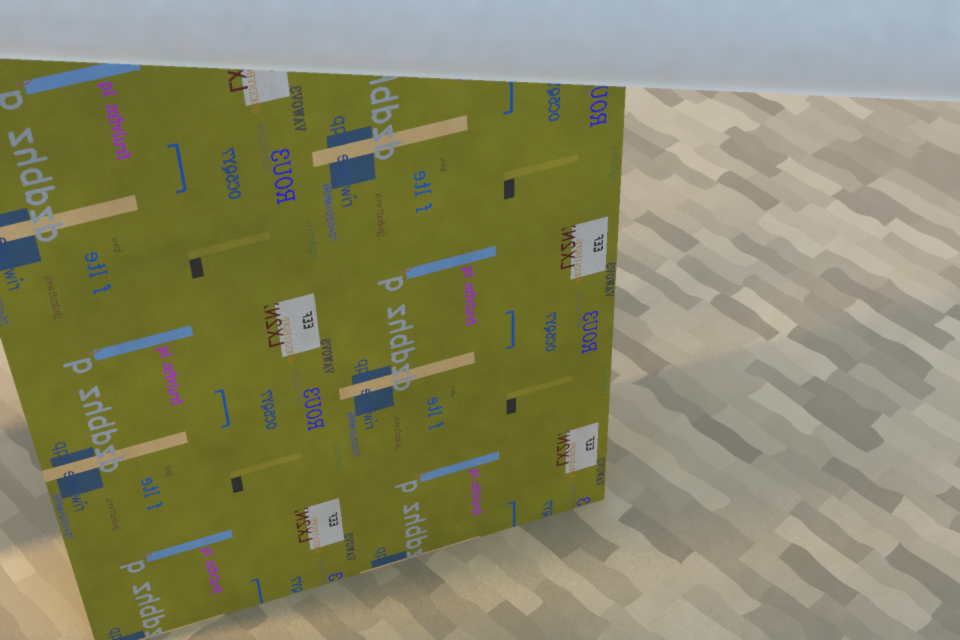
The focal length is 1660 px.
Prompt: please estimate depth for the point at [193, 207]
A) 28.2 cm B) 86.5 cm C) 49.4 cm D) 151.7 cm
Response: C) 49.4 cm

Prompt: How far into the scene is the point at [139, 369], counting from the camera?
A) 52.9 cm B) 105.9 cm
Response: A) 52.9 cm

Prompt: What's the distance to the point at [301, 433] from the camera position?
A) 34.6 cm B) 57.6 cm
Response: B) 57.6 cm

